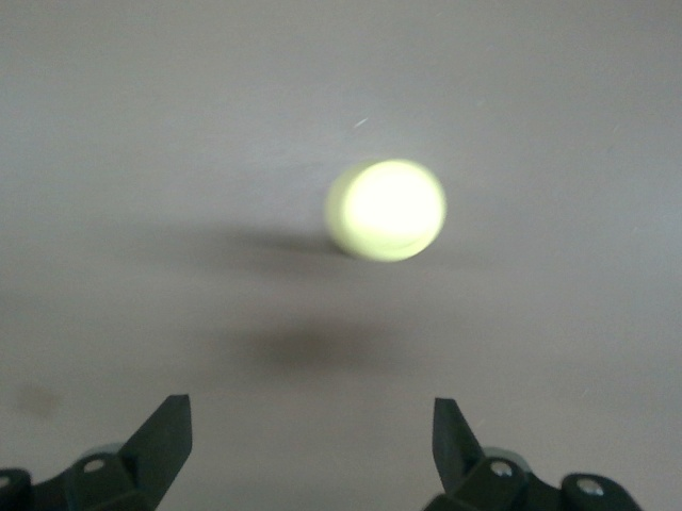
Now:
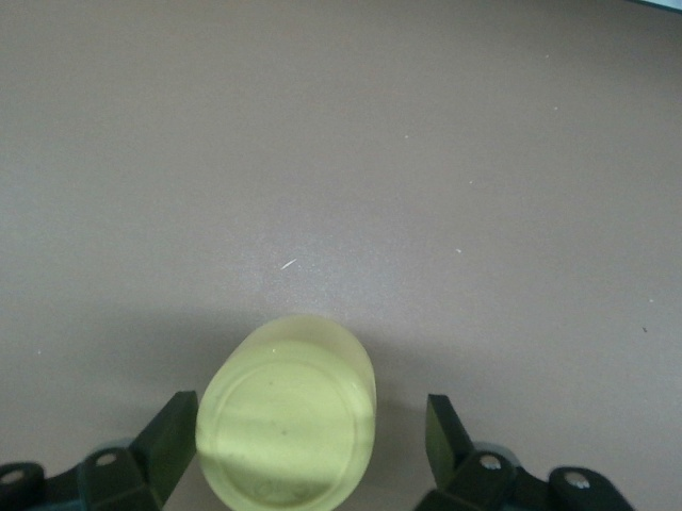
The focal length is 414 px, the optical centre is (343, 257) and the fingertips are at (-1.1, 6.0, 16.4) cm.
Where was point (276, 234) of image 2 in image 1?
[348, 101]
